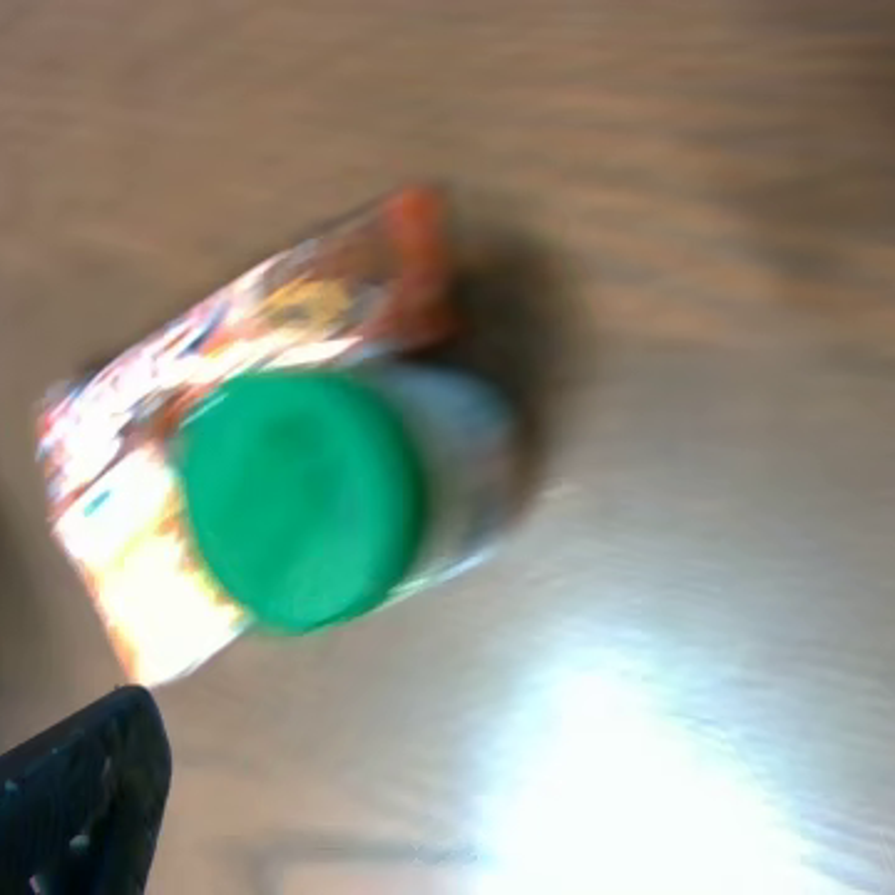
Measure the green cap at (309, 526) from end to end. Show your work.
Physical size ~ 6.2 cm
Opposite edges: (286, 371), (325, 624)
Size in pixels = sqrt((325 - 286)**2 + (624 - 371)**2) = 256 px
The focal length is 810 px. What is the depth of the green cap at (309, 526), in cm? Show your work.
Depth = focal length * physical size / size in pixels = 810 * 6.2 / 256 = 19.6 cm
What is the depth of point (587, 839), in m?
0.26
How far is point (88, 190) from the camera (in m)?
0.32
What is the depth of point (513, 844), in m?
0.27
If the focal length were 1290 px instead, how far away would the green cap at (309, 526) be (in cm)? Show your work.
Depth = focal length * physical size / size in pixels = 1290 * 6.2 / 256 = 31.2 cm
